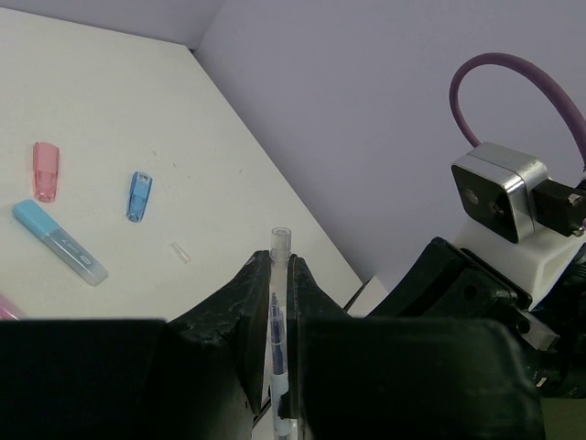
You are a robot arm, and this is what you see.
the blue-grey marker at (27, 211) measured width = 2cm.
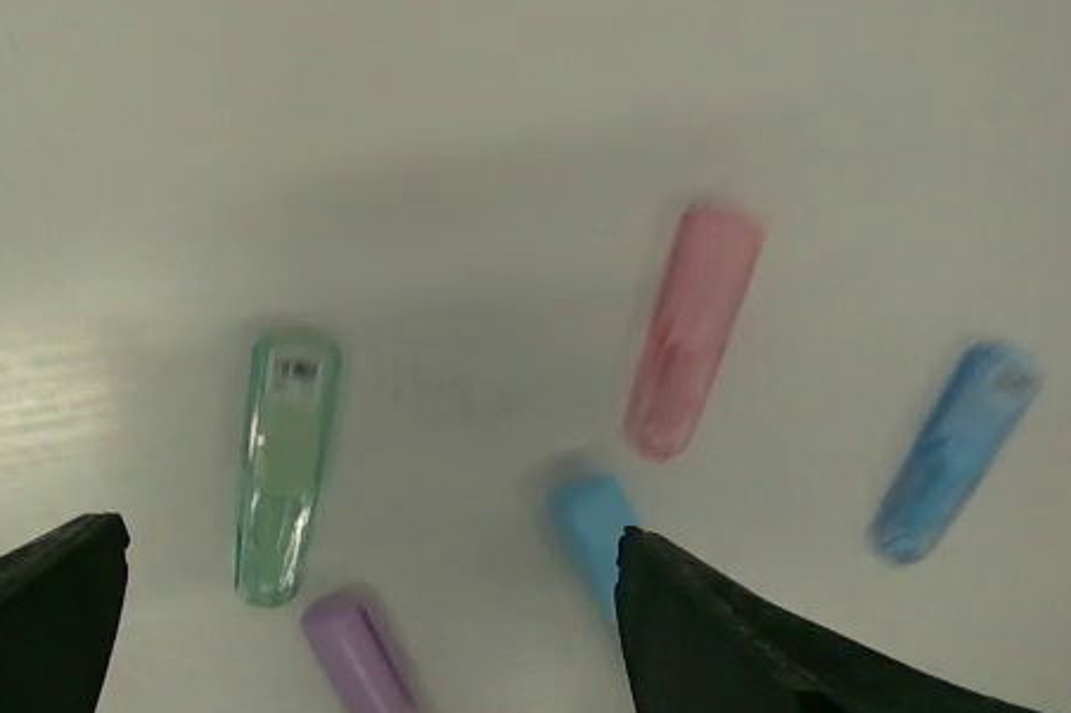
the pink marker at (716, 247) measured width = 3cm.
